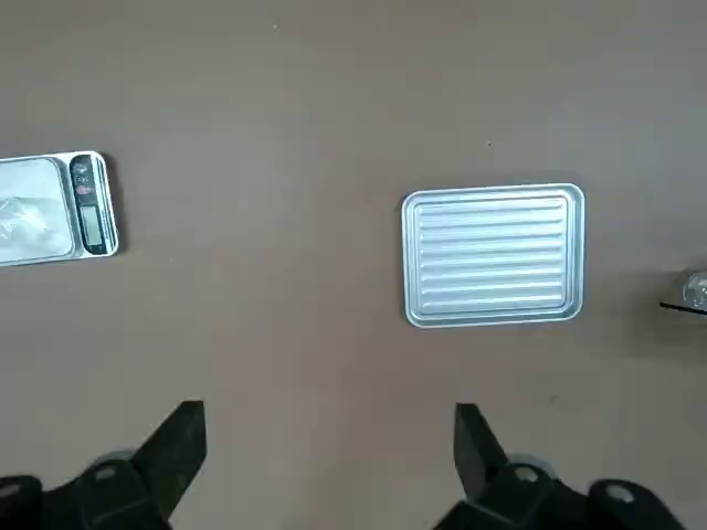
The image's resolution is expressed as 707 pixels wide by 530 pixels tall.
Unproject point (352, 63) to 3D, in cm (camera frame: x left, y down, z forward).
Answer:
(0.3, -28.5, 58.5)

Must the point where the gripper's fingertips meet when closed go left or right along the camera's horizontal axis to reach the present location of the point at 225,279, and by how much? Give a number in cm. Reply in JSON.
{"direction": "left", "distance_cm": 18.3}

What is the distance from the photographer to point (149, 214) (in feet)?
2.032

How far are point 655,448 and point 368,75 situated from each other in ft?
2.342

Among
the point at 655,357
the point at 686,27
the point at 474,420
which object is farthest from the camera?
the point at 655,357

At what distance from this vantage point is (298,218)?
0.618 meters

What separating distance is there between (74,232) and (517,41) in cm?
67.2

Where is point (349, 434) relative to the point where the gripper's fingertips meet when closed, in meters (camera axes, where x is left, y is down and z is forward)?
(0.001, 0.204, 0.511)

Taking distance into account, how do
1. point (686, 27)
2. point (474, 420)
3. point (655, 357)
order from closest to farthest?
point (474, 420) < point (686, 27) < point (655, 357)

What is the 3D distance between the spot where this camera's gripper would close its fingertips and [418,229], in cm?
47.6

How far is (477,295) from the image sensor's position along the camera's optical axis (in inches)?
24.75

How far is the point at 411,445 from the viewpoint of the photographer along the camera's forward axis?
66.8 centimetres

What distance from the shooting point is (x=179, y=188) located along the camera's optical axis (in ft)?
2.011

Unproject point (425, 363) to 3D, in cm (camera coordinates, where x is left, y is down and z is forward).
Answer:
(-10.7, 14.0, 64.8)

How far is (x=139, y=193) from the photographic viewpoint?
0.615 meters

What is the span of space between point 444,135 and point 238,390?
486mm

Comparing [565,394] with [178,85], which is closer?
[178,85]

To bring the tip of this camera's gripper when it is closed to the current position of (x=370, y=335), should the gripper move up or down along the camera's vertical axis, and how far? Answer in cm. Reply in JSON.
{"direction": "down", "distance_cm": 4.5}

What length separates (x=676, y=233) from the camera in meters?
0.615

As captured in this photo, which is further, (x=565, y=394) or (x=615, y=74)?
(x=565, y=394)

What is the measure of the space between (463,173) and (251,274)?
33.8 centimetres

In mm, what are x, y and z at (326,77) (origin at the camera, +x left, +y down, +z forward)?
(40, -266, 588)

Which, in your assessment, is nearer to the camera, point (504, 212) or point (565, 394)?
point (504, 212)

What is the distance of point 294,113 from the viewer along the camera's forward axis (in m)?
0.596

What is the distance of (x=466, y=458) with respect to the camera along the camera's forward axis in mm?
121

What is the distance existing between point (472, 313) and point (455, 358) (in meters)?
0.074

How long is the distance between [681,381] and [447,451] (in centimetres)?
37.0
